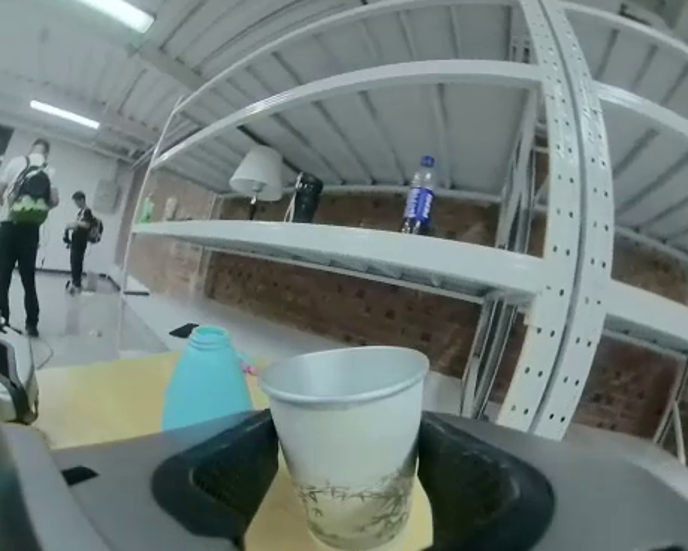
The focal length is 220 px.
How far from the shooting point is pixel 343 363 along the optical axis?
0.351 ft

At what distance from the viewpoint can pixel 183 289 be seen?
1.924 meters

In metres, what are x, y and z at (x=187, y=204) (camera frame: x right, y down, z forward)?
(-1.642, -0.785, 2.111)

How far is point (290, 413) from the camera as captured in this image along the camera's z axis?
0.216 feet

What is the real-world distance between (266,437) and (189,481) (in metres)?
0.039

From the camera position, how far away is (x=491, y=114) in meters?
0.464

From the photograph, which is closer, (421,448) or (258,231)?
(421,448)

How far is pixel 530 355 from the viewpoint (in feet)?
0.814

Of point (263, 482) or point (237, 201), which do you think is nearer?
point (263, 482)

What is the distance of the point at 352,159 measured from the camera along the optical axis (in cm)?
88.7

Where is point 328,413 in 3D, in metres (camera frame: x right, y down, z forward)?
(-0.005, 0.041, 0.060)

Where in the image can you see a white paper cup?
(343, 431)

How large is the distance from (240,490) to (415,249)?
1.141 feet

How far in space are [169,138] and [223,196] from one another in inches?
96.30

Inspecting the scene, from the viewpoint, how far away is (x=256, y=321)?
1.199 metres

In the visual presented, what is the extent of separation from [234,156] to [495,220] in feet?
4.014

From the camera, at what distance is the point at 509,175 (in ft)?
2.165

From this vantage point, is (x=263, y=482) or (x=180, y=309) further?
(x=180, y=309)
